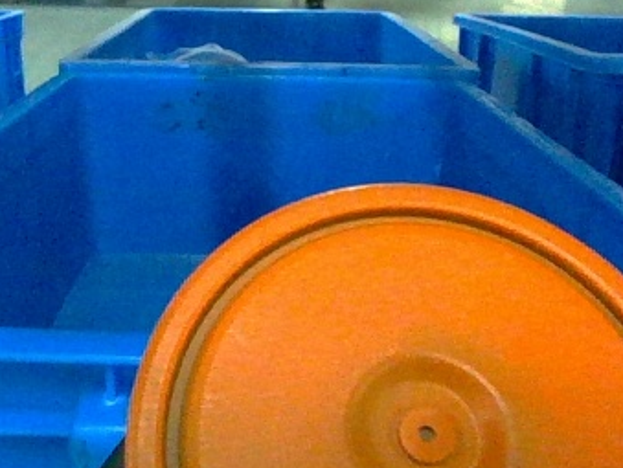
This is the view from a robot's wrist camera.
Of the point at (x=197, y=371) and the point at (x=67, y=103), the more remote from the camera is the point at (x=67, y=103).
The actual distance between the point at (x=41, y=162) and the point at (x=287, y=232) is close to 45.3 centimeters.
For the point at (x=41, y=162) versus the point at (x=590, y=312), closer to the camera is the point at (x=590, y=312).
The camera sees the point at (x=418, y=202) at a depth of 6.6 centimeters.
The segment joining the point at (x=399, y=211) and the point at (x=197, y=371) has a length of 2.3 centimeters.
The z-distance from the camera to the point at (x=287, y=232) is 6.6 centimeters.
